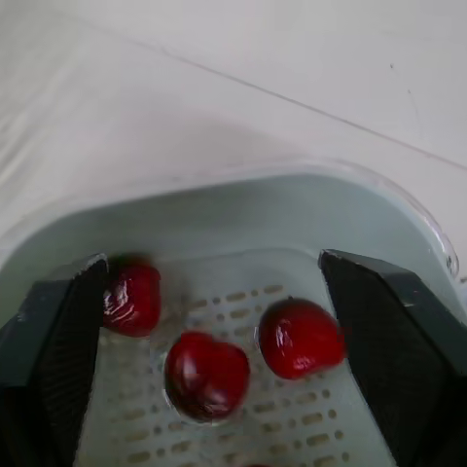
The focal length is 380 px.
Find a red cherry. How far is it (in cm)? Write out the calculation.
Pixel: (301, 338)
Opposite edges: (287, 301), (311, 371)
Size in pixels = sqrt((311 - 287)**2 + (371 - 301)**2) = 74 px
Actual size ~ 2.7 cm
Distance from the camera = focal length * actual size / size in pixels = 380 * 2.7 / 74 = 13.9 cm
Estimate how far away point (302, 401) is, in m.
0.156
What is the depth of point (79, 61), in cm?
24.2
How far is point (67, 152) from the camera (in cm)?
21.4
